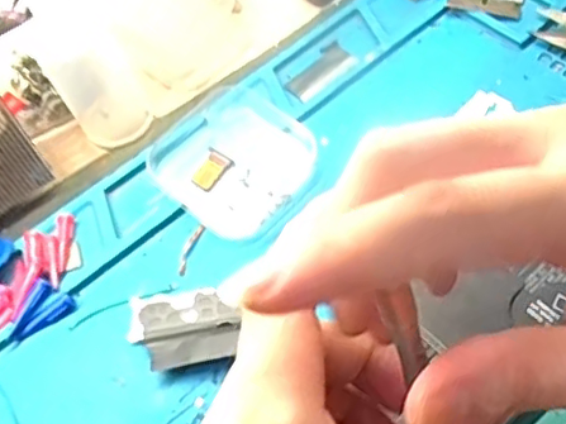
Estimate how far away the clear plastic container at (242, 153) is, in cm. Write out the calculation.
Endpoints: (298, 121), (198, 223)
Real size: about 6.6 cm
Apparent size = sqrt((298 - 198)^2 + (223 - 121)^2) = 143 px
Focal length: about 720 px
Distance = focal length * real size / apparent size = 720 * 6.6 / 143 = 33.2 cm
